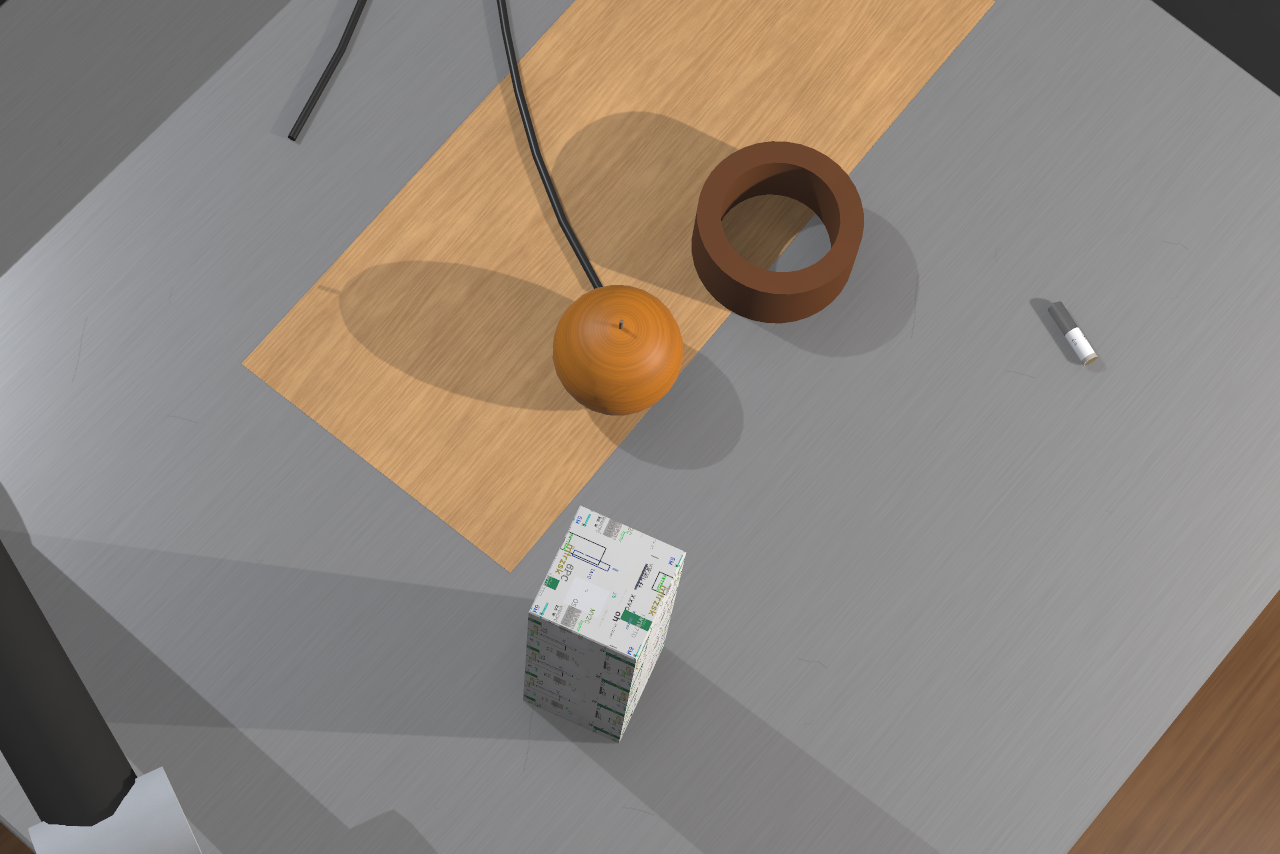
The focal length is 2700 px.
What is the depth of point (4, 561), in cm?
119.1
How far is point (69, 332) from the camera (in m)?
1.710
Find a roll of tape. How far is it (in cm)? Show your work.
Location: (792, 181)
Endpoints: (761, 321), (794, 143)
Size in pixels = √((794 − 761)² + (321 − 143)²) = 181 px
True size ≈ 11.6 cm
Depth = focal length × true size ÷ size in pixels = 2700 × 11.6 ÷ 181 = 173.0 cm
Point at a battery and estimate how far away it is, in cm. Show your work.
Location: (1072, 333)
Endpoints: (1053, 304), (1091, 361)
Size in pixels = √((1091 − 1053)² + (361 − 304)²) = 69 px
True size ≈ 4.5 cm
Depth = focal length × true size ÷ size in pixels = 2700 × 4.5 ÷ 69 = 176.1 cm
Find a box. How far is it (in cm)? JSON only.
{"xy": [600, 623], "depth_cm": 146.3}
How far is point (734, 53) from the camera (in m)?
1.804
